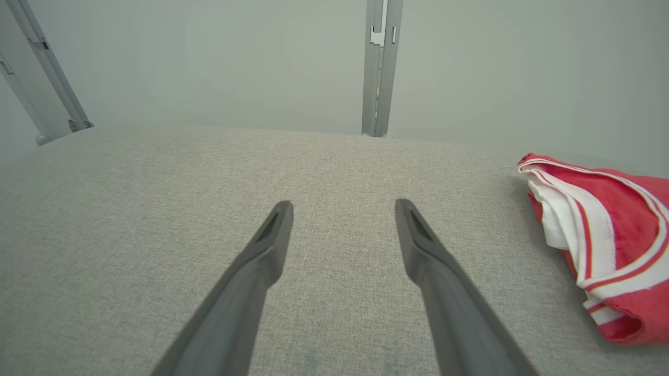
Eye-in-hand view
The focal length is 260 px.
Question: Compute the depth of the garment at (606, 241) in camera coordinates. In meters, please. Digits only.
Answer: 0.184

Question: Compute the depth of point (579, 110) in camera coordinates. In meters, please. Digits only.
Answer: 0.602

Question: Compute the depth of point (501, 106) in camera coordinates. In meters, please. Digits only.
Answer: 0.634

